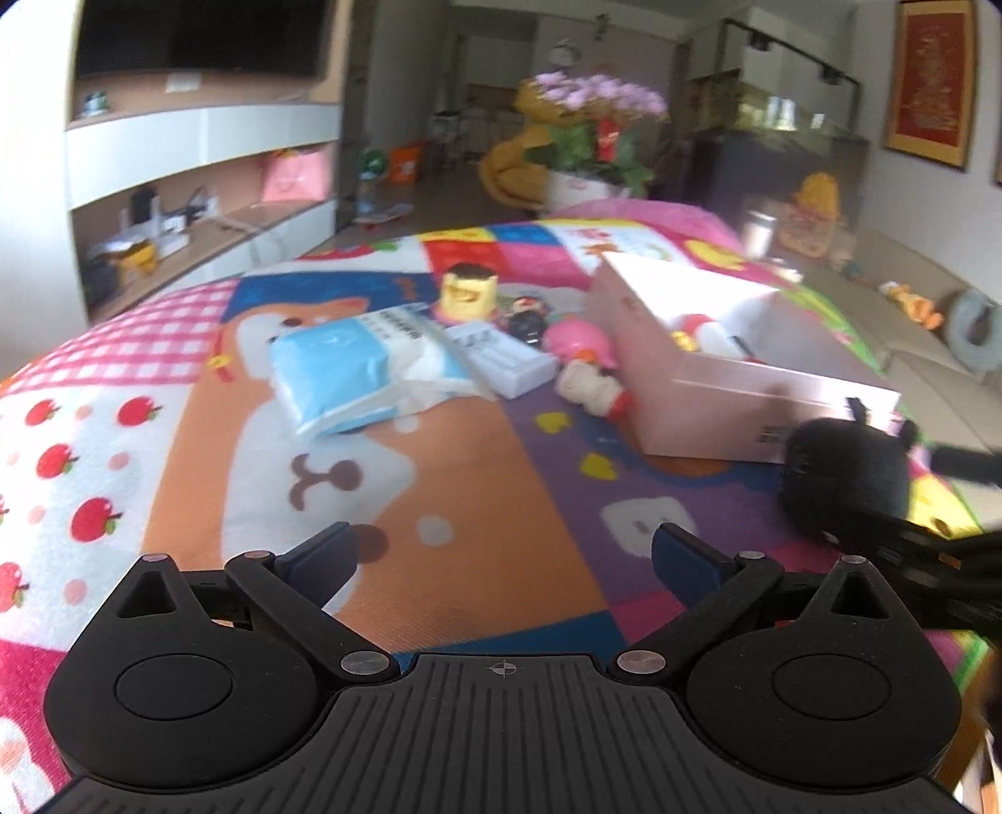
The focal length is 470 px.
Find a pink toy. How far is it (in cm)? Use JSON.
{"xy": [578, 341], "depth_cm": 30.1}
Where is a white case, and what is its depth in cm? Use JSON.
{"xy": [501, 357], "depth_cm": 30.0}
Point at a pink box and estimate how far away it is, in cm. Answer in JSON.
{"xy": [707, 389], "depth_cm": 23.0}
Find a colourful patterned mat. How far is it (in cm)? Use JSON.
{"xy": [187, 438], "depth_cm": 21.3}
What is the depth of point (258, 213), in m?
1.63
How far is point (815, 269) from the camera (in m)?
1.48
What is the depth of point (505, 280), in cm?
46.5
